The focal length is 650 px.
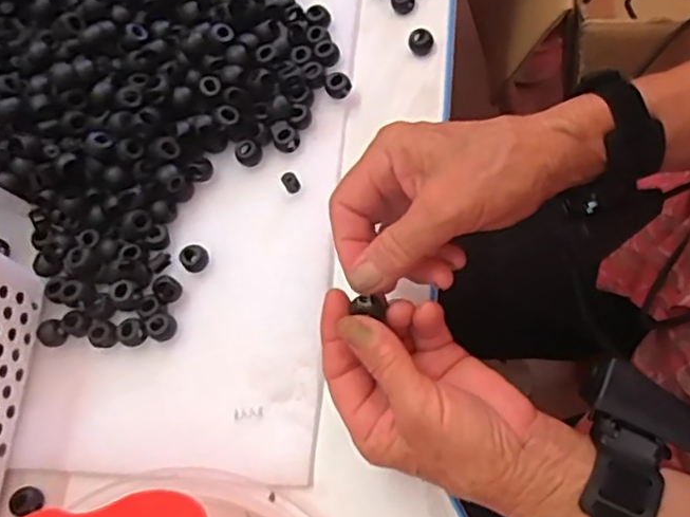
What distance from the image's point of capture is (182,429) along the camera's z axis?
0.400 m

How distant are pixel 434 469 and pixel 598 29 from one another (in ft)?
1.217

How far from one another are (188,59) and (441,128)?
0.222 metres

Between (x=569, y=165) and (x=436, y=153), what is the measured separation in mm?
68

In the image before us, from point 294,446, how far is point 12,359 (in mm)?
181

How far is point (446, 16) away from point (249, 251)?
8.78 inches

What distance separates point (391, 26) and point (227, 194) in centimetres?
17.4

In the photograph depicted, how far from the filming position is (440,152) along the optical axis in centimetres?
31.1

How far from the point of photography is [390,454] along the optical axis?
1.066 feet

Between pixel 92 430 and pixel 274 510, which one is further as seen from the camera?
pixel 92 430

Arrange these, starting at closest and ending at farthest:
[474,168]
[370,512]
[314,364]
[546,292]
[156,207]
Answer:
[474,168] → [370,512] → [314,364] → [156,207] → [546,292]

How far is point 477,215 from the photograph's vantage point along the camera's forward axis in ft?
0.997

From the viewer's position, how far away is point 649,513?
0.952 ft

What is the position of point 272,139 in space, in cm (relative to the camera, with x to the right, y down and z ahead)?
(-4.7, -8.0, 45.6)

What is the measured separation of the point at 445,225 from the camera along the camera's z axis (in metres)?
0.303

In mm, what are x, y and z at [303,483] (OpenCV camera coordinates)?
(-23, 131, 378)

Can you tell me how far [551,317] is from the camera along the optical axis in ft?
1.757

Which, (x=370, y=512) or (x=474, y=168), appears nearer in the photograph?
(x=474, y=168)

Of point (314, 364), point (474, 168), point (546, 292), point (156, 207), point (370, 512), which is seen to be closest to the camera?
point (474, 168)

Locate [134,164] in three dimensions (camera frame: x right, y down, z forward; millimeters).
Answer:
(-134, -60, 452)

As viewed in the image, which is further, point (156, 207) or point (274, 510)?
point (156, 207)

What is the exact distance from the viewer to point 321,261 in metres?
0.426

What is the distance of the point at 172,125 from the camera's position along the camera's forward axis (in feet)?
1.508
